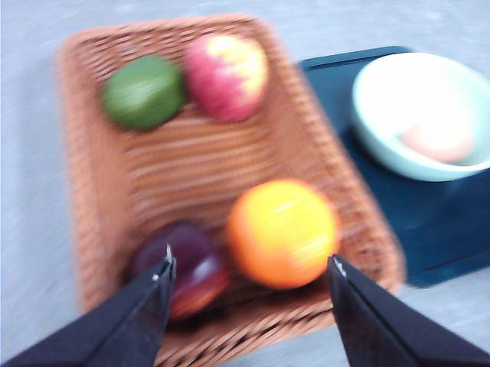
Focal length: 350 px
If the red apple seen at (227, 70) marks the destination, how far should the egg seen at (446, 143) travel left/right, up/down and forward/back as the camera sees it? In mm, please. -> left 210 millimeters; up 55 millimeters; back 51 millimeters
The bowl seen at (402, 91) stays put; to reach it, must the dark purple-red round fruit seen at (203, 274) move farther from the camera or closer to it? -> farther
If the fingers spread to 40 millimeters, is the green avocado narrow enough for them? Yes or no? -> no
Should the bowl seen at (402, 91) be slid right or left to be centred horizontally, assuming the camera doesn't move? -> left
